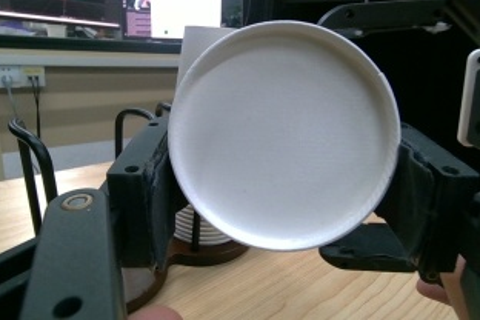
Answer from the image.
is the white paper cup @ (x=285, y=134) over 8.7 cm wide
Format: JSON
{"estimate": false}
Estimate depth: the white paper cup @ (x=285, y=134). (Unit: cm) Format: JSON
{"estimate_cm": 9.0}
